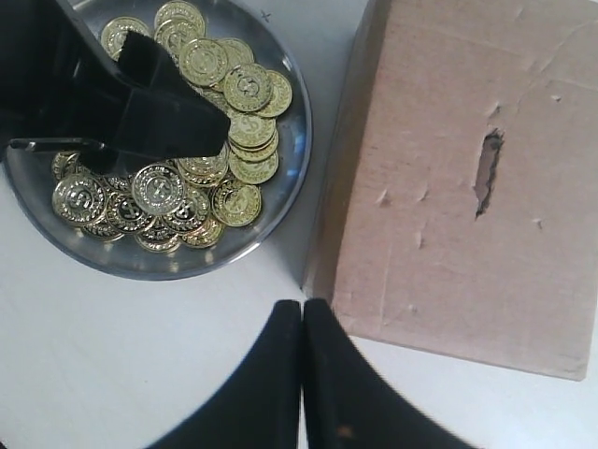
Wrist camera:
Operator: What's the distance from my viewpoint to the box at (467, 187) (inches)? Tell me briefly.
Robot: The depth is 9.1 in.
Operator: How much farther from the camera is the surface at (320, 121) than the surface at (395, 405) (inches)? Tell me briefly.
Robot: I'd say 10.4 in.
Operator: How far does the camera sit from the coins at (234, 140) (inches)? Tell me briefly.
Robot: The camera is 12.4 in from the coins at (234, 140).
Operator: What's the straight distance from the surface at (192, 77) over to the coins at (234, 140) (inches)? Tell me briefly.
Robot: Around 2.1 in, point to point.
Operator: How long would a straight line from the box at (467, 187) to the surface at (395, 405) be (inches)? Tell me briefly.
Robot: About 7.1 in apart.
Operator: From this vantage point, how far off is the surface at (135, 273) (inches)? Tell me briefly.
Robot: That's 12.0 in.
